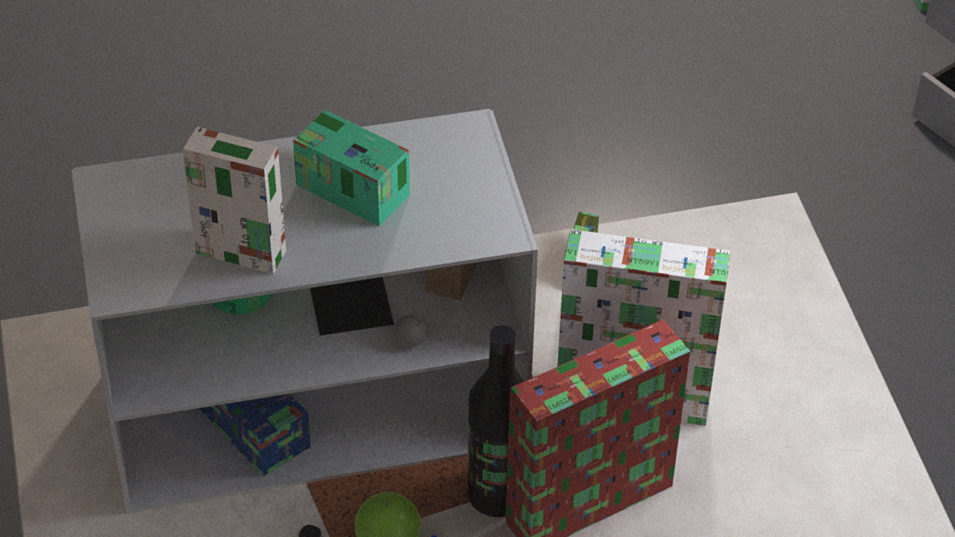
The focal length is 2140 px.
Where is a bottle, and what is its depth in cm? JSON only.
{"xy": [492, 425], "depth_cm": 251.0}
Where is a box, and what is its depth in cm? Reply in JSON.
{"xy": [642, 297], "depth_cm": 258.5}
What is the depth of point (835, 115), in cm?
406.4
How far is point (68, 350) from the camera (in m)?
2.817
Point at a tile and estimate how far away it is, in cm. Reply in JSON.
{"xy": [351, 306], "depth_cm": 262.3}
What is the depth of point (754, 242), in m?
2.965
